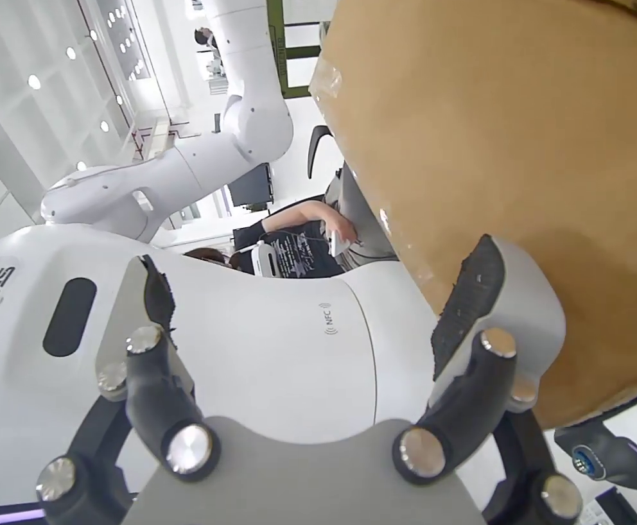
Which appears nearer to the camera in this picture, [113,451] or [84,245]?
[113,451]

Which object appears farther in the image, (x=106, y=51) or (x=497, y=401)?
(x=106, y=51)

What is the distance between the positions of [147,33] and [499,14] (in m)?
6.981

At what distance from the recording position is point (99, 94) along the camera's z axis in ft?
17.166

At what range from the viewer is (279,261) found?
3.219 ft

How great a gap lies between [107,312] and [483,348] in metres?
0.281

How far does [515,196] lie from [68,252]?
33.1 centimetres

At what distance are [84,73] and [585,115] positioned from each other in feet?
23.560

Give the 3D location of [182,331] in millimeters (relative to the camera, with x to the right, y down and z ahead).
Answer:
(-121, 61, 270)

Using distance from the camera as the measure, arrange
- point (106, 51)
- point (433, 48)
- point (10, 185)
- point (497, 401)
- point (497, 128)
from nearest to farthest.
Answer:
point (497, 401) → point (497, 128) → point (433, 48) → point (10, 185) → point (106, 51)

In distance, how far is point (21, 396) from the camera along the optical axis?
7.23 inches

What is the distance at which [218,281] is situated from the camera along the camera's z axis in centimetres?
33.0

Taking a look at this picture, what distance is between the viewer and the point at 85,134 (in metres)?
4.945

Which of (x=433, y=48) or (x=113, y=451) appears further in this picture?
(x=433, y=48)

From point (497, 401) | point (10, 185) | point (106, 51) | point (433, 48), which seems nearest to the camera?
point (497, 401)

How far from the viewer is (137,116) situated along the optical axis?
5.875 m

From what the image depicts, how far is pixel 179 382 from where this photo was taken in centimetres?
7.4

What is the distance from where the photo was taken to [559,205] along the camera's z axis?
0.365 feet

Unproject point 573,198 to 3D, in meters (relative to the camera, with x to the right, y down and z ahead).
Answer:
(0.094, -0.023, 0.107)

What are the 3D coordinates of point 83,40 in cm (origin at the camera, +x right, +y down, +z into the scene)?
(-420.1, -391.8, 481.0)

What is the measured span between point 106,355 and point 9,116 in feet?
19.130

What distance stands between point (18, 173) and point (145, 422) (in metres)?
5.732

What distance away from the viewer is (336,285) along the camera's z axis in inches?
14.32
